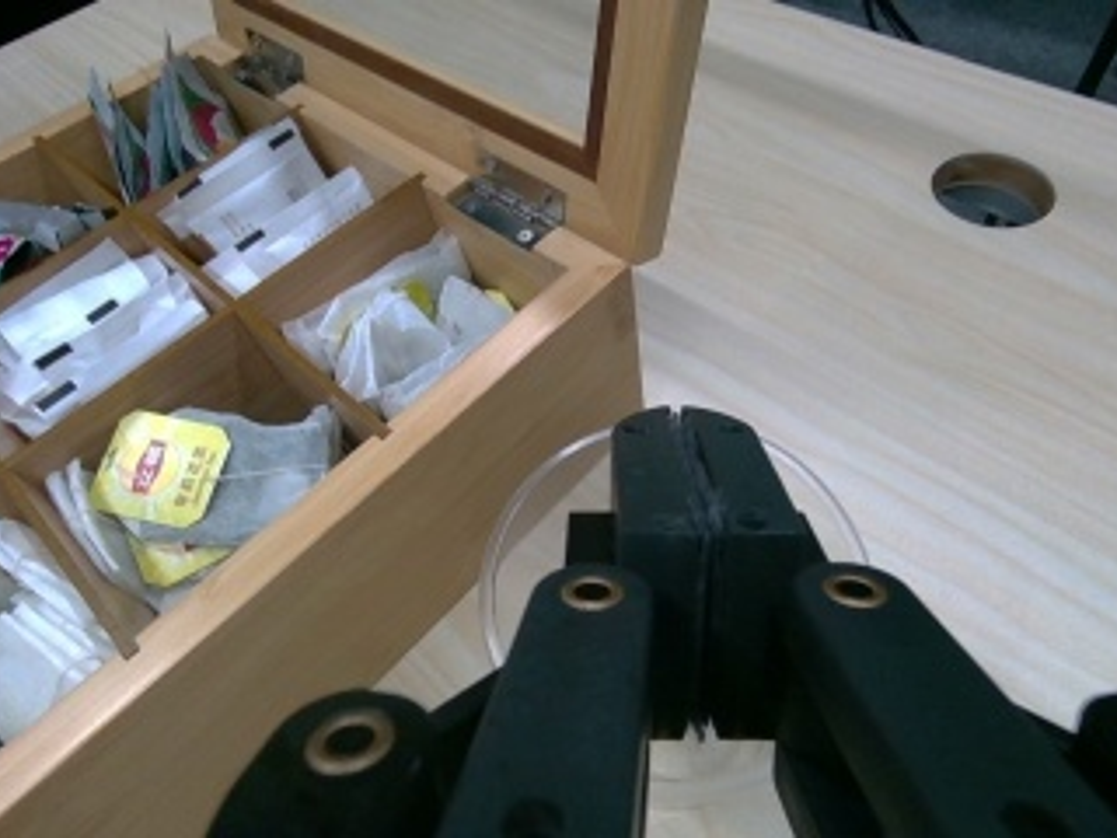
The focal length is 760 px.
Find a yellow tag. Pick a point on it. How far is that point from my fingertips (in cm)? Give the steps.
Where the fingertips would meet: at (669, 462), depth ≈ 11.2 cm
Yellow tag: at (155, 480), depth ≈ 19.9 cm
Ahead = object depth - fingertip depth = 19.9 - 11.2 = 8.7 cm
Right of the fingertips ≈ -12.9 cm
Down from the fingertips ≈ 1.0 cm
Total distance = √(ahead² + right² + down²) = √(8.7² + (-12.9)² + 1.0²) = 15.6 cm
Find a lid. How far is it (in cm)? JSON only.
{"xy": [563, 123], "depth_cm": 22.0}
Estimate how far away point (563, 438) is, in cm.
23.4
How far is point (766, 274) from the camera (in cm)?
30.8
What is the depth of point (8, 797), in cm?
14.4
